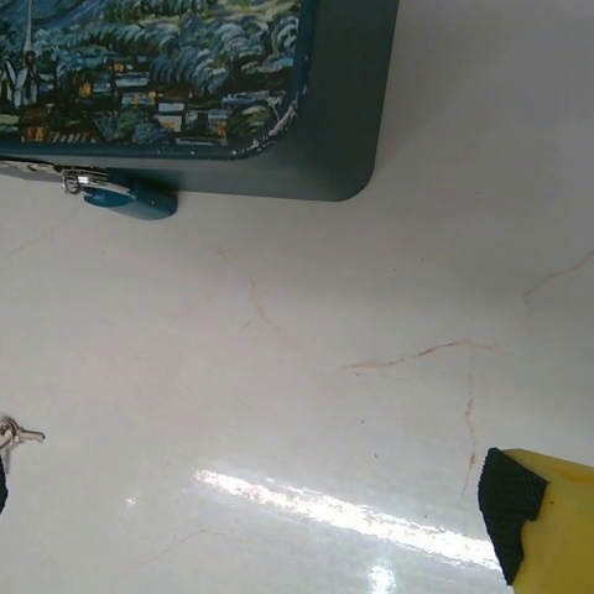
Question: From the middle of the image, which direction, left or right, should a sideways sweep go so that it reaches the border having never met the small blue padlock @ (130, 198)?
[1] left
[2] right
Answer: 2

Question: Scanning the photo from its right edge to its left, does the centre come after or before the small blue padlock @ (130, 198)?
[1] after
[2] before
Answer: 2

